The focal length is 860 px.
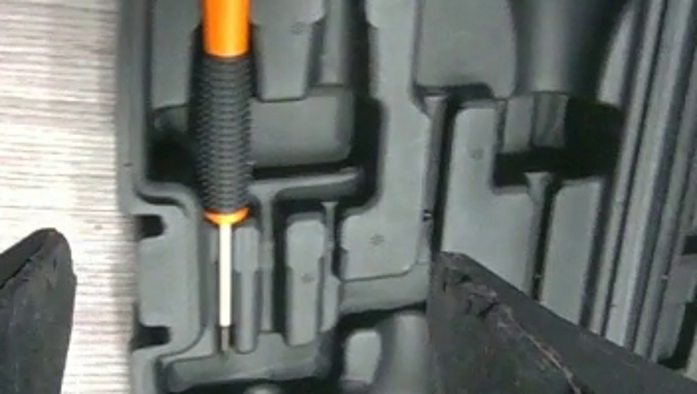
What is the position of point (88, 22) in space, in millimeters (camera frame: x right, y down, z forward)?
(-68, -45, 215)

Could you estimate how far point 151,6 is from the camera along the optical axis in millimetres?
188

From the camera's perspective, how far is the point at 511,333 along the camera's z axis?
104 millimetres

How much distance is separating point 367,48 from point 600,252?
10.1 cm

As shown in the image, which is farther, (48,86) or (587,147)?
(587,147)

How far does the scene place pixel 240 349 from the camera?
0.242 meters

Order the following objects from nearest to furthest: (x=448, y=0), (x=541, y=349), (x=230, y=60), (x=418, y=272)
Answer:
1. (x=541, y=349)
2. (x=230, y=60)
3. (x=448, y=0)
4. (x=418, y=272)

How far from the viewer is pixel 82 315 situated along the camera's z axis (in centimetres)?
25.0

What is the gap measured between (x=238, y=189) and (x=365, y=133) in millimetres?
37

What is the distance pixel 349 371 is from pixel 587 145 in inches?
3.71

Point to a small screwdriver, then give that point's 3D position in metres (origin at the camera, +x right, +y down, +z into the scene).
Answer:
(224,78), at (-0.030, -0.028, 0.200)

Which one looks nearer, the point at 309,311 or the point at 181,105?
the point at 181,105

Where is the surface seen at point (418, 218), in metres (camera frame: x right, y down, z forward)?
(0.018, 0.006, 0.238)

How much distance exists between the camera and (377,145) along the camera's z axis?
0.742 ft

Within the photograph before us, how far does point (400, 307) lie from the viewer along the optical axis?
0.254m

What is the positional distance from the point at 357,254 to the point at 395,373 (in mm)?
46

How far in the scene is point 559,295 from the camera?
26.8 cm

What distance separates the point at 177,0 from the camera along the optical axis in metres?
0.191
